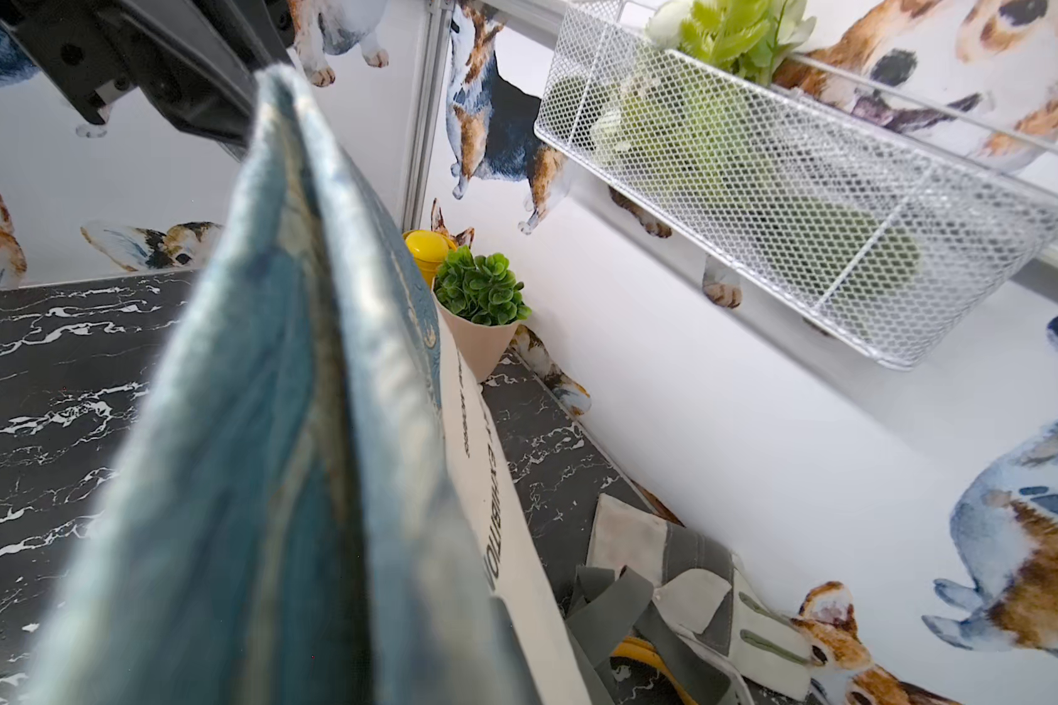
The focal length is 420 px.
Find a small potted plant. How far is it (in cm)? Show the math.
Location: (477, 288)
Edges: (453, 251), (507, 345)
Apparent size = √((507 - 453)² + (345 - 251)²) = 108 px
True size ≈ 14.4 cm
Depth = focal length × true size / apparent size = 420 × 14.4 / 108 = 56.0 cm
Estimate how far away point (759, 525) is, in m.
0.49
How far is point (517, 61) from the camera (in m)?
0.62
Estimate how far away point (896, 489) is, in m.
0.39
